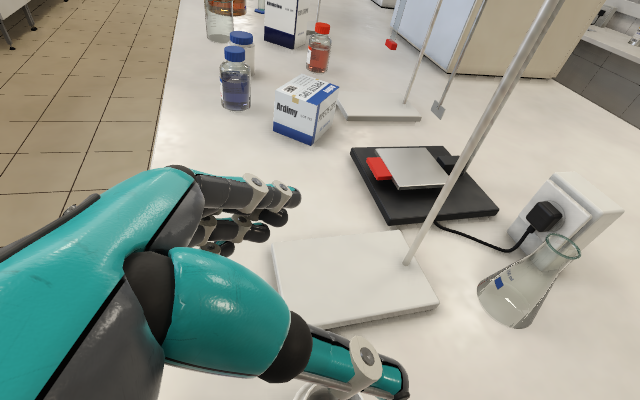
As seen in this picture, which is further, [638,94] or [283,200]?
[638,94]

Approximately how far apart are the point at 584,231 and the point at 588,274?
14.2cm

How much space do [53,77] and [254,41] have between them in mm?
2126

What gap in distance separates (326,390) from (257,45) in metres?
1.117

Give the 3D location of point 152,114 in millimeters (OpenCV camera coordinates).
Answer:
(-1148, -586, 2204)

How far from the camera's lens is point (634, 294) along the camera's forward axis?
0.542 metres

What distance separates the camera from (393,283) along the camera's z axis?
46.2 centimetres

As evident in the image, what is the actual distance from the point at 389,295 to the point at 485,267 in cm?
20.1

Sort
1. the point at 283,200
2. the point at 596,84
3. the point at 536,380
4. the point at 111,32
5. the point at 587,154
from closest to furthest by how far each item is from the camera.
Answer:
the point at 283,200 < the point at 536,380 < the point at 587,154 < the point at 596,84 < the point at 111,32

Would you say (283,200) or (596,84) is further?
(596,84)

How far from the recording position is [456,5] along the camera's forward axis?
1115 mm

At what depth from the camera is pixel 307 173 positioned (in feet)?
2.121

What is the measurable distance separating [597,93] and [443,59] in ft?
8.302

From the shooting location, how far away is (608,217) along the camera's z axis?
0.459 meters

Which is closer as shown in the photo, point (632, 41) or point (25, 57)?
point (632, 41)

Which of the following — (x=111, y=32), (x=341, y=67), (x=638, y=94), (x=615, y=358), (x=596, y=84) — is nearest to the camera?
(x=615, y=358)

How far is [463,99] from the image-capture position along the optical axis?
3.463 ft

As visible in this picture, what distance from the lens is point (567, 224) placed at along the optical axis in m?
0.485

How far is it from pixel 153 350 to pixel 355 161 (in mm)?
654

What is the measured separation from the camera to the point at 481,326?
0.453 metres

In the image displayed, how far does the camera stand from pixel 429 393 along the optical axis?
1.241 feet

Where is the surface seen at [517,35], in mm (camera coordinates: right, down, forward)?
(711, -592, 1158)

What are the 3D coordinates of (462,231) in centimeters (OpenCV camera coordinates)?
(26.2, 5.8, 59.1)
